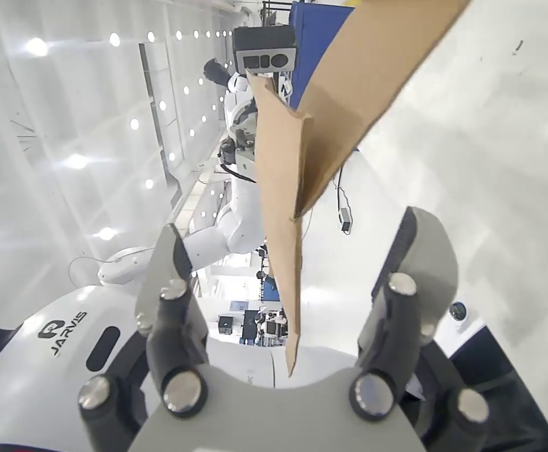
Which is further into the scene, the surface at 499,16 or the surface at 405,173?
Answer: the surface at 405,173
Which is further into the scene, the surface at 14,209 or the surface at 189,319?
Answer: the surface at 14,209
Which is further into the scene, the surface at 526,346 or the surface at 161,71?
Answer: the surface at 161,71
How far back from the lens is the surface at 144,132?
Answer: about 209.2 inches
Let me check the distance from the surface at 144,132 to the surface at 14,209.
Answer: about 116.0 inches
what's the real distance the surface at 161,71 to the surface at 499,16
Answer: about 270.9 inches
